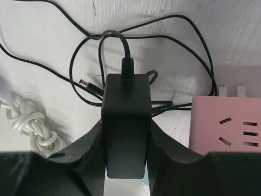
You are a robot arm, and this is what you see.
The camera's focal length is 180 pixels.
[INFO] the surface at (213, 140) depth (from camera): 11.9 cm
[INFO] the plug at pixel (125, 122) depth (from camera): 11.2 cm
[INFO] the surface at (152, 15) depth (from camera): 15.1 cm
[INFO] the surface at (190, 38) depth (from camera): 15.0 cm
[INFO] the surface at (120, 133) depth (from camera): 11.7 cm
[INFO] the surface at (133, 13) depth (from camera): 15.5 cm
